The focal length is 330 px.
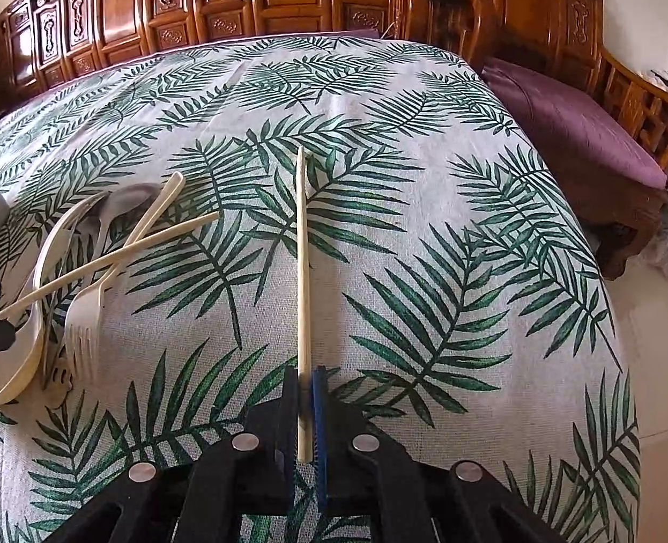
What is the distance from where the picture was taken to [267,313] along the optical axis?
146 millimetres

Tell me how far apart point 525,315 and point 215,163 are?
217 millimetres

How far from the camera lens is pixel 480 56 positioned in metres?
0.491

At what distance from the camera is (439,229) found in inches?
7.12

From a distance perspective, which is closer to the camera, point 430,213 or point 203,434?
point 203,434

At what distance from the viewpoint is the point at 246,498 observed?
0.061 metres

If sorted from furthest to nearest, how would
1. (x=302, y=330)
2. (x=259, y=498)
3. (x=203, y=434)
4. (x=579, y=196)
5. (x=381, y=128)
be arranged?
1. (x=579, y=196)
2. (x=381, y=128)
3. (x=302, y=330)
4. (x=203, y=434)
5. (x=259, y=498)

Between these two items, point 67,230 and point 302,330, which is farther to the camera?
point 67,230

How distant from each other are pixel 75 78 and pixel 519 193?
64.04 inches

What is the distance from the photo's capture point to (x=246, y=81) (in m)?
0.321

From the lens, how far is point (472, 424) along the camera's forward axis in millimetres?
116

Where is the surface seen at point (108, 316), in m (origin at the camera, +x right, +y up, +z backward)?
(-0.116, -0.021, -0.141)

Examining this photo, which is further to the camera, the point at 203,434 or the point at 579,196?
the point at 579,196

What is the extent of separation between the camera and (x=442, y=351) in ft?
0.448

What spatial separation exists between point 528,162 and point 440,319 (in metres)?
0.190

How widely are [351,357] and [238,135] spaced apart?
0.197m

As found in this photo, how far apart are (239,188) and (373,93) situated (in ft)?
0.613

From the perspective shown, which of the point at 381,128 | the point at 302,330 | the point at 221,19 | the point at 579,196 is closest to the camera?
the point at 302,330

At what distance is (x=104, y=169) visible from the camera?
0.733ft

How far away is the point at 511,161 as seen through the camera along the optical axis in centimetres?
23.5

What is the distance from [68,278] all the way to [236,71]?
0.334 metres

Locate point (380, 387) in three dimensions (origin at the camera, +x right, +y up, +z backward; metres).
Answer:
(0.019, -0.046, -0.126)

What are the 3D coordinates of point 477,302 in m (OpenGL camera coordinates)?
(0.071, -0.014, -0.152)
